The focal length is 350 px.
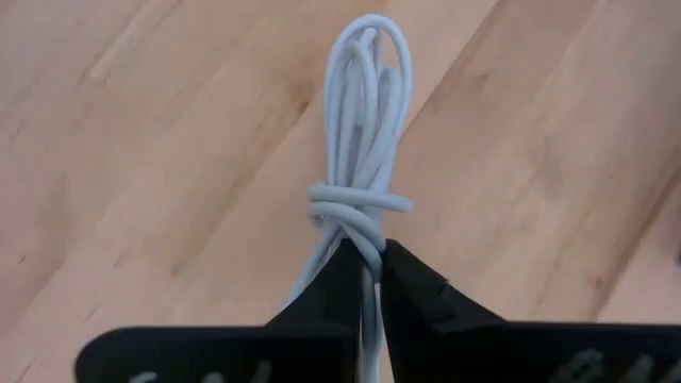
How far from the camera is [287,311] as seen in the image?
0.063m

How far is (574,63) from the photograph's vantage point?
0.187 m

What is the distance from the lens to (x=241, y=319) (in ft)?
0.531

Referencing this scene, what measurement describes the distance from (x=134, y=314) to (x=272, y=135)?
0.105m

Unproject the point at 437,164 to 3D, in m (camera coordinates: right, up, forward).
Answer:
(0.051, 0.015, 0.177)

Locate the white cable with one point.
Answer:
(362, 128)

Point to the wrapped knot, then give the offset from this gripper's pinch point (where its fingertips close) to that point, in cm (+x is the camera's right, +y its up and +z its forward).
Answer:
(360, 202), offset (-0.4, 1.6, -0.9)

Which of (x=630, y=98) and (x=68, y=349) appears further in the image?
(x=630, y=98)

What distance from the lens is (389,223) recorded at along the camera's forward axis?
0.565ft

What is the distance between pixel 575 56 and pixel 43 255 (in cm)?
28.6

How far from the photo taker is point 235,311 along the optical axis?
0.531 feet

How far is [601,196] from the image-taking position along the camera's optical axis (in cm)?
18.3

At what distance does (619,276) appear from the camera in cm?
18.1

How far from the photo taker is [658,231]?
0.605 feet

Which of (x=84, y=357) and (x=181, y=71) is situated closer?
(x=84, y=357)

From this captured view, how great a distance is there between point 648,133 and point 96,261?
11.49 inches

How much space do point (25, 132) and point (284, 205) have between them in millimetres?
125

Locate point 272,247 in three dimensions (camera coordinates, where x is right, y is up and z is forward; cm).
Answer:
(-3.1, -2.6, 16.6)

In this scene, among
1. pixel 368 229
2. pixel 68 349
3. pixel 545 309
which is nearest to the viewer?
pixel 368 229
